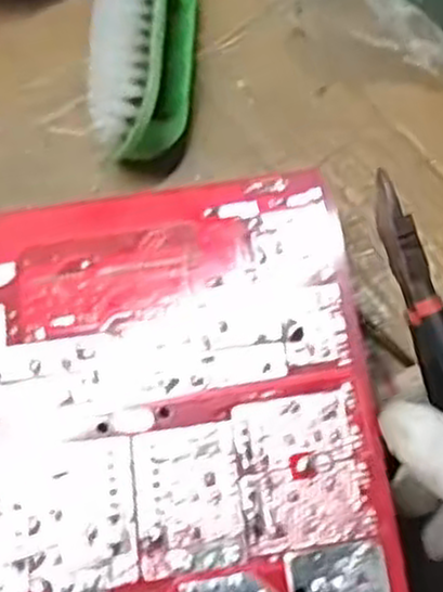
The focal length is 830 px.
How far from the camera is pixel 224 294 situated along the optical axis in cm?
34.0

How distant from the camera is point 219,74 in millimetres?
436

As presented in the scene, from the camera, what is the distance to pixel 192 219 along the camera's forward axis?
1.162 ft

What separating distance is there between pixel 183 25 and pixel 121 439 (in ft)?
0.714

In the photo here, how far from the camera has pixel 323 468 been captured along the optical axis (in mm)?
310

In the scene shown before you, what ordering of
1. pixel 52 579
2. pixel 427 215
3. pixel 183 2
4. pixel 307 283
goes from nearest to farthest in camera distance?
pixel 52 579 < pixel 307 283 < pixel 427 215 < pixel 183 2

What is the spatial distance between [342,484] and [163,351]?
3.43 inches

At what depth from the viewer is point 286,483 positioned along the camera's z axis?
12.20 inches

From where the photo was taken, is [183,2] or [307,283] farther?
[183,2]

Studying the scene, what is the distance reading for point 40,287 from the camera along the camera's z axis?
349 mm

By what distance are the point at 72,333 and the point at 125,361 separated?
26 millimetres

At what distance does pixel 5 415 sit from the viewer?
331 millimetres

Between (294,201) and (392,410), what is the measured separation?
0.338ft

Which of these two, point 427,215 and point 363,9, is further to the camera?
point 363,9

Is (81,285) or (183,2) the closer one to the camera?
(81,285)

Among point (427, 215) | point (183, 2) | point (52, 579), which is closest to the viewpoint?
point (52, 579)

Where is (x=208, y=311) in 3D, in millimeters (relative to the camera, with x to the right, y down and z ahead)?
(-5, 6, 338)

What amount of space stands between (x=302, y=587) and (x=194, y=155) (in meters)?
0.215

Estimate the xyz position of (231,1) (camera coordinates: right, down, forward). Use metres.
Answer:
(0.006, -0.158, 0.452)

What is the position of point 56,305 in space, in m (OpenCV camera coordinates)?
(-0.066, 0.004, 0.346)

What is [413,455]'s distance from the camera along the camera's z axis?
28.9cm

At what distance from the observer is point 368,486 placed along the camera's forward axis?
1.001ft

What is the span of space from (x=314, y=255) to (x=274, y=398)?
6.3cm
